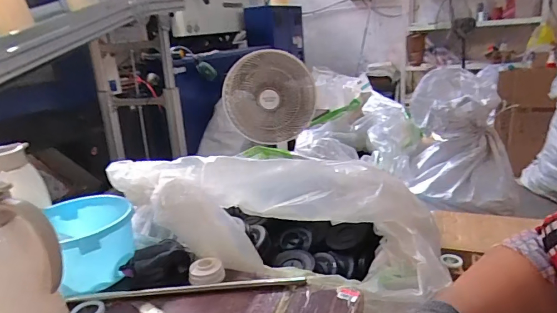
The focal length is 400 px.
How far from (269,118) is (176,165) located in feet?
2.059

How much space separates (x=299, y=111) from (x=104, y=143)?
1.665m

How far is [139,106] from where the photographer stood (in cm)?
253.2

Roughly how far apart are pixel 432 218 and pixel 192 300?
2.771 ft

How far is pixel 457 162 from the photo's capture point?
5.259 feet

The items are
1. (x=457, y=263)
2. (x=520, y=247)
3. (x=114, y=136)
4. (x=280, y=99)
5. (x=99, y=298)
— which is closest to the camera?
(x=520, y=247)

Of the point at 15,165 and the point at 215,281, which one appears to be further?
the point at 15,165

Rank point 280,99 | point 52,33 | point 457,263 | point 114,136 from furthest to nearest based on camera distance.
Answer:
point 114,136 > point 52,33 > point 280,99 > point 457,263

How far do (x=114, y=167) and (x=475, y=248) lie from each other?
98.1 centimetres

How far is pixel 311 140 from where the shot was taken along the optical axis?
191.5 cm

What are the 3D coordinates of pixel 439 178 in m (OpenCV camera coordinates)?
(0.656, 0.090, 1.609)

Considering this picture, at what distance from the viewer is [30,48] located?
5.882 feet

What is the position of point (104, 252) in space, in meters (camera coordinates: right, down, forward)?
(-0.325, 0.180, 0.747)

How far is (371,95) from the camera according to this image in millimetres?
2505

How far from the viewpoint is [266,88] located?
5.152 ft

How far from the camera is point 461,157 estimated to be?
1615 mm

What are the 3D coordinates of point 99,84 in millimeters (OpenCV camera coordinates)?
(-1094, -440, 2451)

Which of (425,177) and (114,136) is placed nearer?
(425,177)

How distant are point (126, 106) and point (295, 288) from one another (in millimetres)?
2160

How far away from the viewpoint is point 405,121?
1982mm

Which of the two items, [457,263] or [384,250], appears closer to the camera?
[384,250]

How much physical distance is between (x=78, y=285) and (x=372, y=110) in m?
2.007

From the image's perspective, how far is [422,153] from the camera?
5.743ft
